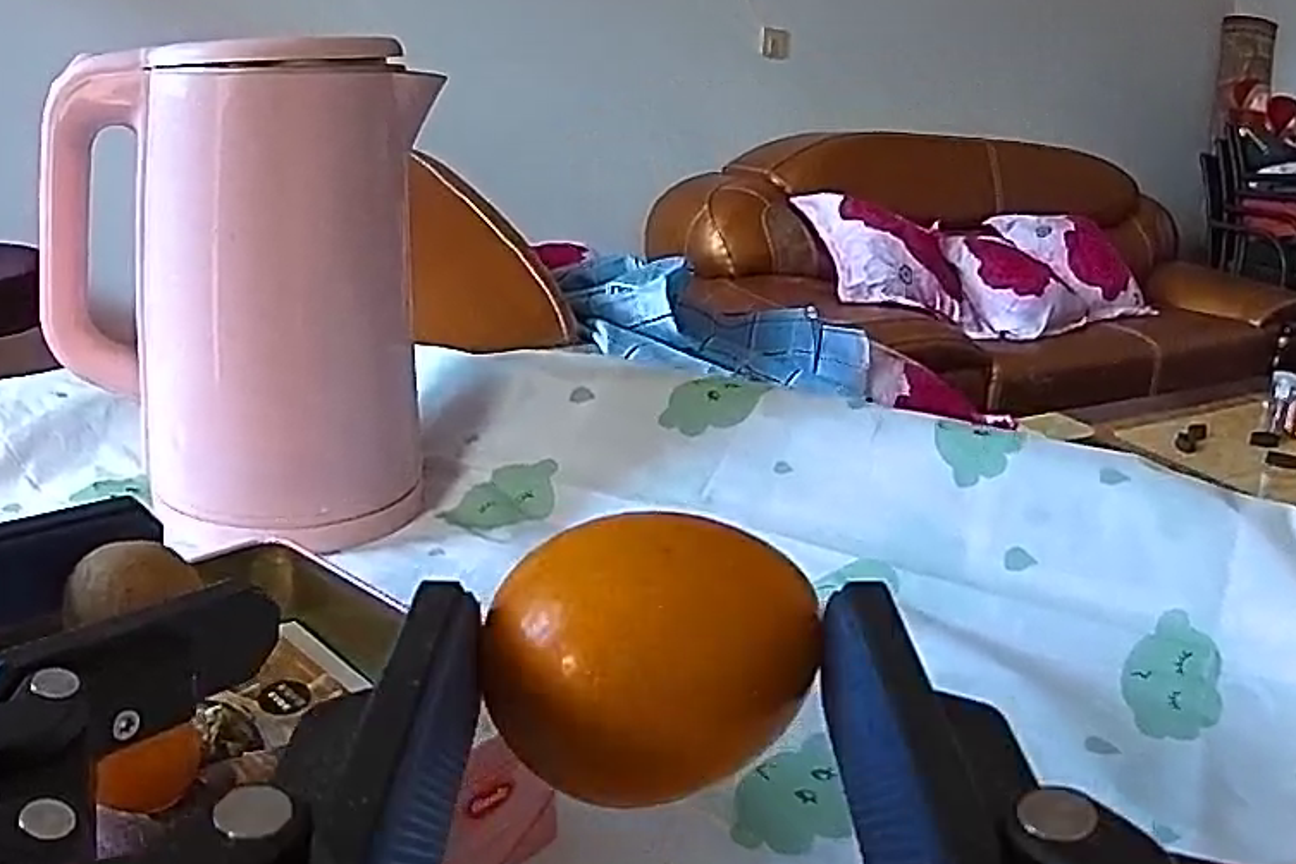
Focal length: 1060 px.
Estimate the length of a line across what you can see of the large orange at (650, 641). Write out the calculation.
True size ≈ 3.4 cm
Opposite edges: (650, 513), (650, 804)
Size in pixels = 804 - 513 = 291 px
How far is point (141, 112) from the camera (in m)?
0.440
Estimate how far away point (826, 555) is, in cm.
44.6
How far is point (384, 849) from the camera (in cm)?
7.6
